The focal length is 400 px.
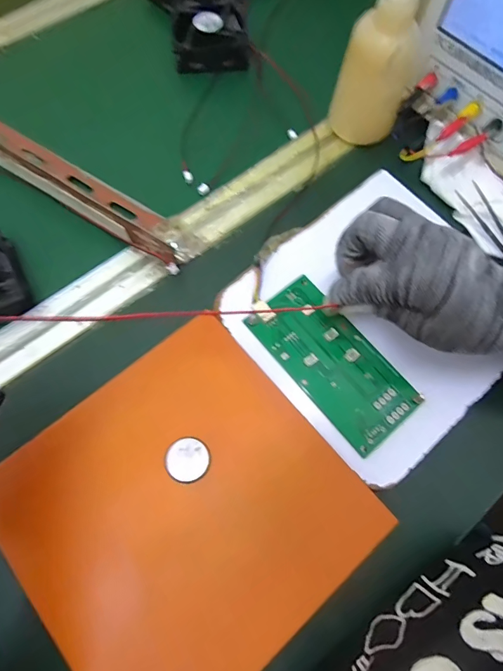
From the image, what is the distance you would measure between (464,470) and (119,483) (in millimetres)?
277

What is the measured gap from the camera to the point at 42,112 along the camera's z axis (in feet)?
1.620

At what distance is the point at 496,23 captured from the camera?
1.020ft

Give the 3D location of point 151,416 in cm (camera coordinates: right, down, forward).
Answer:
(-7.1, 5.8, 28.4)

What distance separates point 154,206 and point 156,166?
0.176 feet

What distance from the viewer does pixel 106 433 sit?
27.7 cm

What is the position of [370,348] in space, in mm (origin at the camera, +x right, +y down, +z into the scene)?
(92, 10, 304)

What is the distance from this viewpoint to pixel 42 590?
24.2 centimetres

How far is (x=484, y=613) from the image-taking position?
196 millimetres

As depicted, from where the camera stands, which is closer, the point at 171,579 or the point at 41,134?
the point at 171,579

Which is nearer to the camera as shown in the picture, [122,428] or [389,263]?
[389,263]

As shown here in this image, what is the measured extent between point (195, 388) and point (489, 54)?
14.24 inches

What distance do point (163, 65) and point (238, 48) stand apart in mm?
131

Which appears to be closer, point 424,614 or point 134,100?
point 424,614

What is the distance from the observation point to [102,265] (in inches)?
13.73

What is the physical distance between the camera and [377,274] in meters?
0.247

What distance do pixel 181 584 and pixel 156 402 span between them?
119 mm

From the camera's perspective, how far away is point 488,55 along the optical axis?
0.328 meters

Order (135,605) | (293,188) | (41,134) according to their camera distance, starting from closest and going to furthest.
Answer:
(135,605) < (293,188) < (41,134)

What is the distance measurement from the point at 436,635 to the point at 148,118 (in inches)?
23.34

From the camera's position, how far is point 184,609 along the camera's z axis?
0.817 ft

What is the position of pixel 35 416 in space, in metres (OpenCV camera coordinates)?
(-0.175, 0.065, 0.324)

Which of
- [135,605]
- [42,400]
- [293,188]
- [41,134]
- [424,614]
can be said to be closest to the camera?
[424,614]
